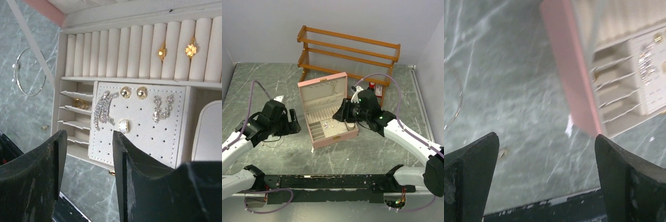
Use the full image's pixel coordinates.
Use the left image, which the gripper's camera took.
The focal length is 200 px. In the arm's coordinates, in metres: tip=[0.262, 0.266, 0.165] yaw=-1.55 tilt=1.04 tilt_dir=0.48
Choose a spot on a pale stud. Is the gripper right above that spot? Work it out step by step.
Pale stud: pixel (123, 126)
Spot straight below the gripper: (138, 128)
Error right in the image ≈ -0.016 m
Error up in the image ≈ 0.002 m
Image right, in the arm's axes = (cos(yaw), sin(yaw)) = (cos(-1.55), sin(-1.55)) = (0.021, -1.000)
Image up, in the arm's axes = (-sin(yaw), cos(yaw)) = (1.000, 0.021)
Move = error right · image right + error up · image up = -0.016 · (0.021, -1.000) + 0.002 · (1.000, 0.021) = (0.002, 0.016) m
New position = tip + move = (0.262, 0.266) + (0.002, 0.016) = (0.264, 0.282) m
Distance to move = √(0.002² + 0.016²) = 0.016 m
Lined up (within 0.02 m)? 0.016 < 0.02, so yes
